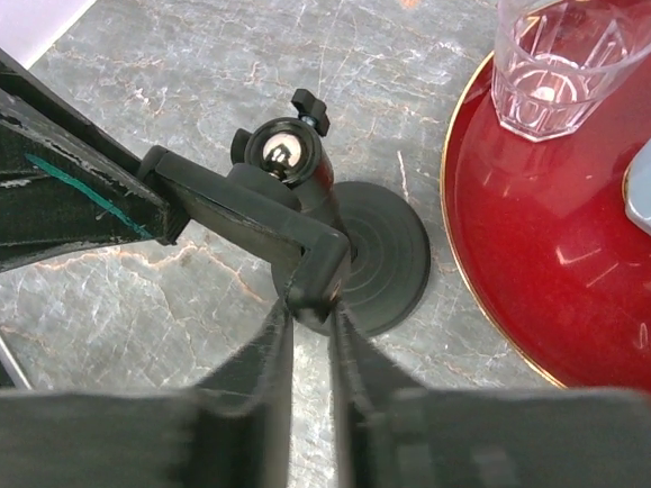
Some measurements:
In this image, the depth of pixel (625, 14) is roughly 10.1 in.
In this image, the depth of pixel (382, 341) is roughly 11.7 in.
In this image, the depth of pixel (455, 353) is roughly 11.2 in.
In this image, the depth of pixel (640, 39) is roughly 9.2 in.
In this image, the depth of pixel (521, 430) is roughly 1.3 in.
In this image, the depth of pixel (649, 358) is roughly 10.2 in.
